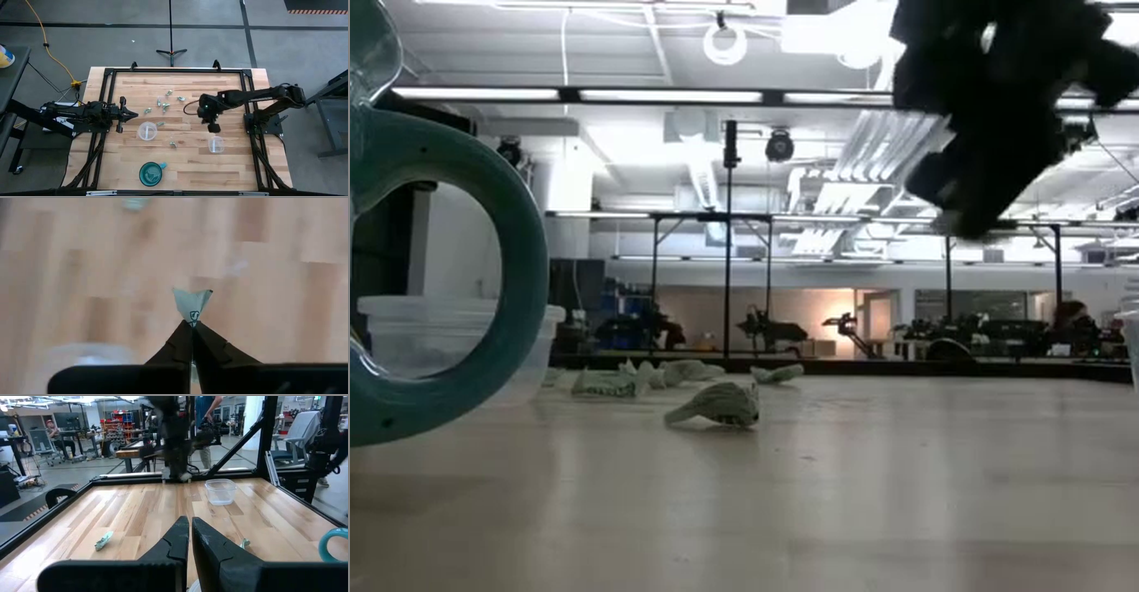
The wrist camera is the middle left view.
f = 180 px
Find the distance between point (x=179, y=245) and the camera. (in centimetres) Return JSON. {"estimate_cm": 22.7}
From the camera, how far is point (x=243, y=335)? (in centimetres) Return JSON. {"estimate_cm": 20.2}
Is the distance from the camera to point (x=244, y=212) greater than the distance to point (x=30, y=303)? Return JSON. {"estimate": false}
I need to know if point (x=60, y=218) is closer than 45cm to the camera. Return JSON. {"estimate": true}
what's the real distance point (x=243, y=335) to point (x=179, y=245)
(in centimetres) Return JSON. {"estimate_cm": 13.5}
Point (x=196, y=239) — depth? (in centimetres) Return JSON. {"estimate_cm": 22.4}
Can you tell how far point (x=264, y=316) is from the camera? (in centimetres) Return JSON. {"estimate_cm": 20.0}
